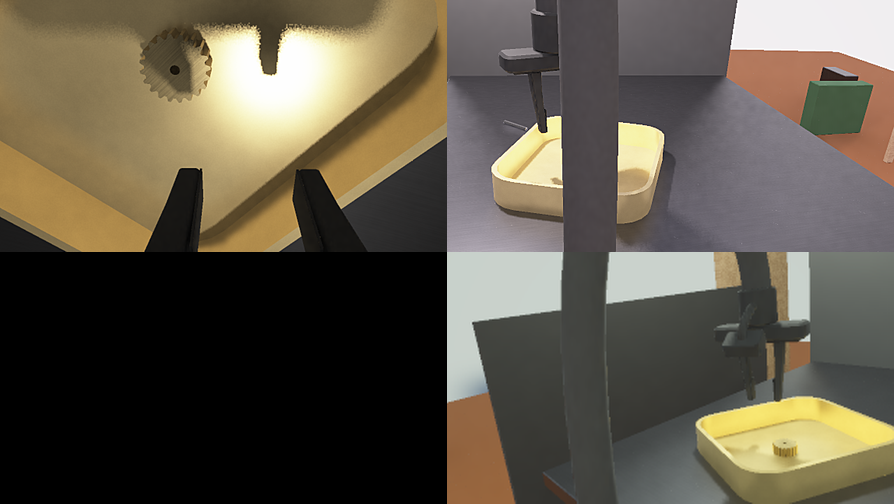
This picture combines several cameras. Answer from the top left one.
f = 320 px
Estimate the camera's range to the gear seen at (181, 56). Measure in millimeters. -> 183 mm
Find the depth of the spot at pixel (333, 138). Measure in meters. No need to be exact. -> 0.22 m
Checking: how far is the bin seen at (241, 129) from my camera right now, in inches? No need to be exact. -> 9 in
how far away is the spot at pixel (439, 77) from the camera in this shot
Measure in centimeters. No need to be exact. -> 18 cm
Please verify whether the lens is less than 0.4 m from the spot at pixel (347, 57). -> Yes
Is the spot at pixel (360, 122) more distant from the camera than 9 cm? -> Yes
